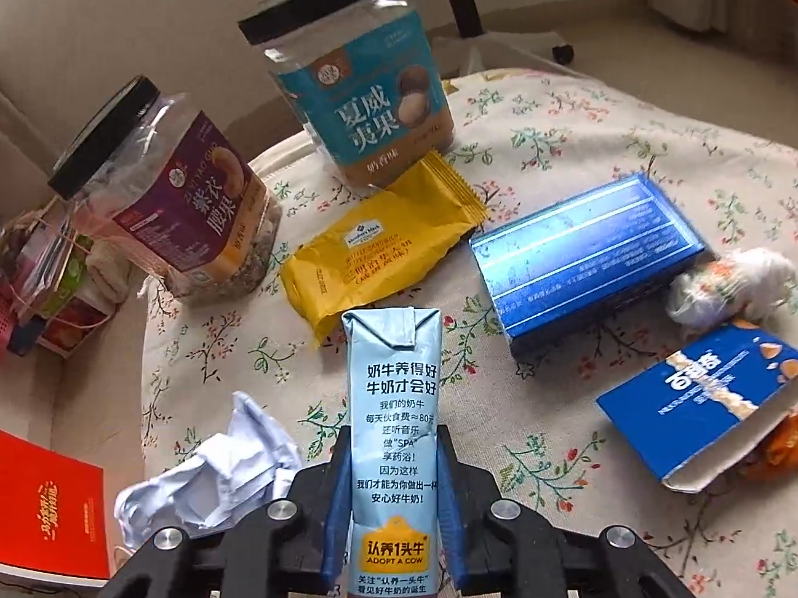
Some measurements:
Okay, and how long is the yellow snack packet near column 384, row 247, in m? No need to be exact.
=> 0.13 metres
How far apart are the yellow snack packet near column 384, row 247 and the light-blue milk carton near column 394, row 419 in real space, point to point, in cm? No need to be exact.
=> 13 centimetres
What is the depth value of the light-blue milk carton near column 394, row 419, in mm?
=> 109 millimetres
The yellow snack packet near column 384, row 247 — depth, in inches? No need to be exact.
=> 8 inches
